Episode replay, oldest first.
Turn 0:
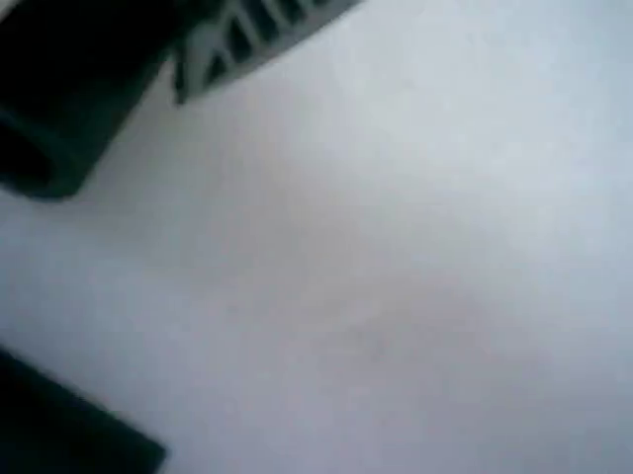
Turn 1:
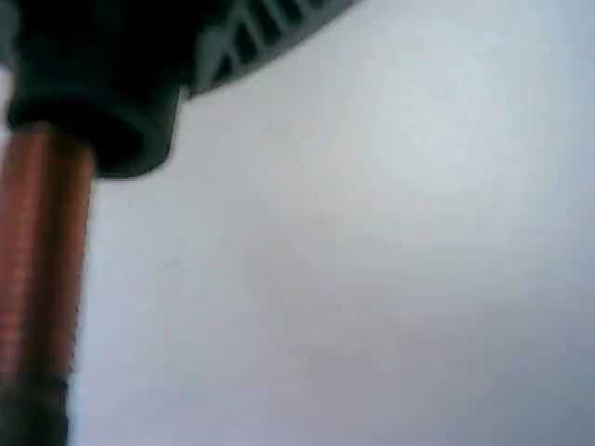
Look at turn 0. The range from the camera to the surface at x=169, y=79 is 13.8 centimeters.
